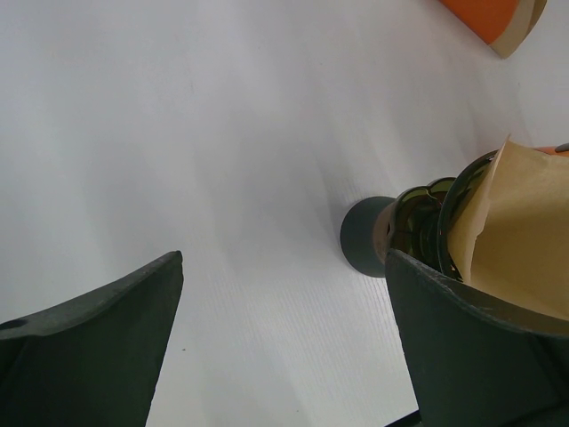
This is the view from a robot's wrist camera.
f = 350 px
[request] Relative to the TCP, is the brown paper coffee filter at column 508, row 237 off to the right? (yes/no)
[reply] Yes.
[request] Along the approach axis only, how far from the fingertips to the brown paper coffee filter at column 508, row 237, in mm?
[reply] 43
